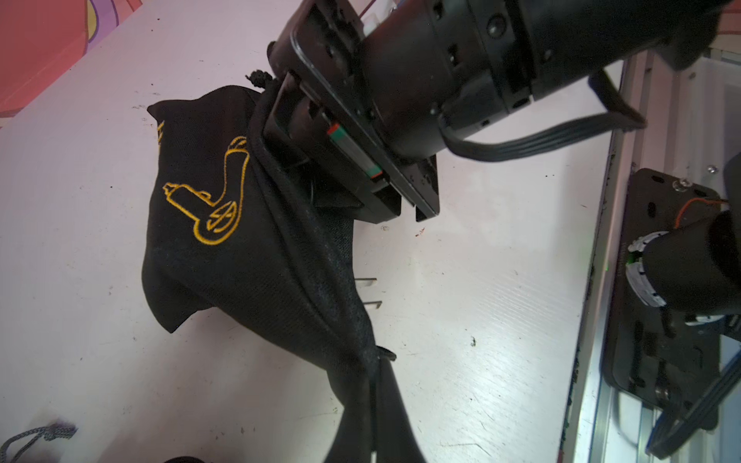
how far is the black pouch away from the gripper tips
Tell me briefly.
3.9in away.

